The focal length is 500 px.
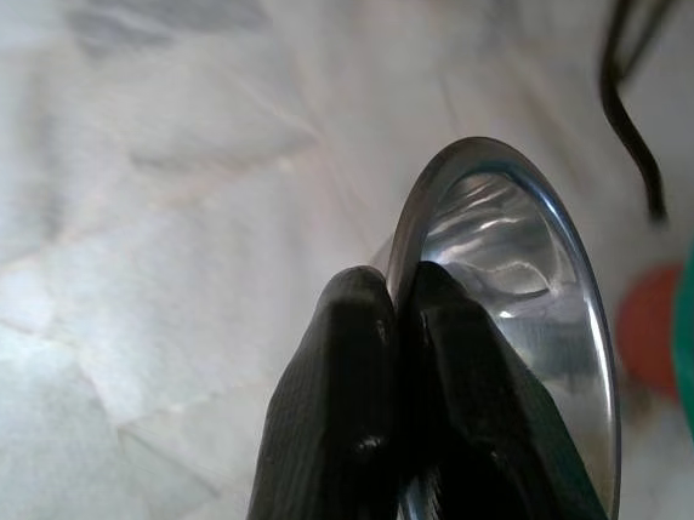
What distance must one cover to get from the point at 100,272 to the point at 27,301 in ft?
0.30

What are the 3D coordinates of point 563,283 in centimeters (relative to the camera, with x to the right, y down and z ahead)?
(7.5, 0.8, 16.8)

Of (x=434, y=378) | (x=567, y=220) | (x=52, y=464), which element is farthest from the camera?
(x=52, y=464)

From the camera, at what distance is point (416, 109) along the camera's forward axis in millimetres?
743

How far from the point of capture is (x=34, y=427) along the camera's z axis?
0.61 meters

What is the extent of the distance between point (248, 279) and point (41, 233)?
26.6 centimetres

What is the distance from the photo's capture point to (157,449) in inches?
24.44

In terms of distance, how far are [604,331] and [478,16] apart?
73.0 centimetres

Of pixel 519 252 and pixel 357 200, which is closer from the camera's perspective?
pixel 519 252

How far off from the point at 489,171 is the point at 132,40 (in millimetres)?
694

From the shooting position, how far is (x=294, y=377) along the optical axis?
0.07m

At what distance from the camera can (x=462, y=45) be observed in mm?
759

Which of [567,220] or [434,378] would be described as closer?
[434,378]

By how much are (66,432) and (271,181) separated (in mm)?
405

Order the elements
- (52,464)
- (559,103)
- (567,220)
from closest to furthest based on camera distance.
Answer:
(567,220), (52,464), (559,103)

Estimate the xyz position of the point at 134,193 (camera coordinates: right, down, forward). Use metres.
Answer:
(-0.278, -0.087, 0.643)

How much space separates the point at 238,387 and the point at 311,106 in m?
0.40

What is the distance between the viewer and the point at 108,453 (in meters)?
0.61

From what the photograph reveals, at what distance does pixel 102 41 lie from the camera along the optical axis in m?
0.67

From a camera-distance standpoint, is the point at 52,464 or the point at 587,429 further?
the point at 52,464

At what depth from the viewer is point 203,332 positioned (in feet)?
2.09

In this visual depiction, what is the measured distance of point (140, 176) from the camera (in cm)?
64.5

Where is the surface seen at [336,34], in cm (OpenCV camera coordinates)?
(-1.5, -34.4, 74.0)
